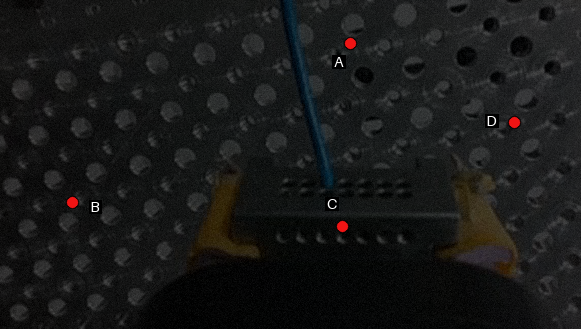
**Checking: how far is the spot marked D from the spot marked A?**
0.078 meters

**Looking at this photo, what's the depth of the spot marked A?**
0.241 meters

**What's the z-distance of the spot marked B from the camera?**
0.282 meters

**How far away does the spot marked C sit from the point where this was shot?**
0.112 meters

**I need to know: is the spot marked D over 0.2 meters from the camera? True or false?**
true

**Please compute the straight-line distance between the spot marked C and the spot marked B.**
0.201 meters

